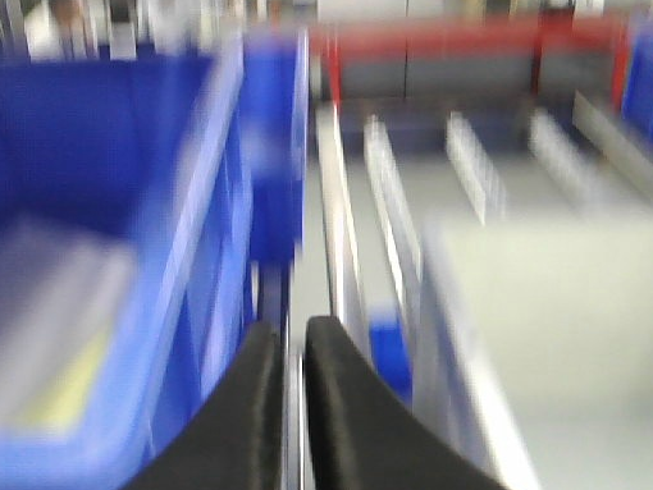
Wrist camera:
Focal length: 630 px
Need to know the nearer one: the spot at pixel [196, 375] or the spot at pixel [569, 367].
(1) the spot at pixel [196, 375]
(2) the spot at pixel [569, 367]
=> (1) the spot at pixel [196, 375]
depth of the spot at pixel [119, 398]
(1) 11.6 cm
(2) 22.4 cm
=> (2) 22.4 cm
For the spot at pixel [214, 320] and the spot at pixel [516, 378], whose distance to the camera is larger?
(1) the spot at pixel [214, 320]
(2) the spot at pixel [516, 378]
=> (2) the spot at pixel [516, 378]
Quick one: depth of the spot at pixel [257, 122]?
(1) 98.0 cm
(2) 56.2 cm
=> (1) 98.0 cm
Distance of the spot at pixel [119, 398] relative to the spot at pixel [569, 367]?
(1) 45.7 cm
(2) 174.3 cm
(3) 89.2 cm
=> (1) 45.7 cm
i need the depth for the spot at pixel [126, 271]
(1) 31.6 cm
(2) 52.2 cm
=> (2) 52.2 cm
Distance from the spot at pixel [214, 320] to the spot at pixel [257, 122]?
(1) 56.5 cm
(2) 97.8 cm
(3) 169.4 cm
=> (1) 56.5 cm
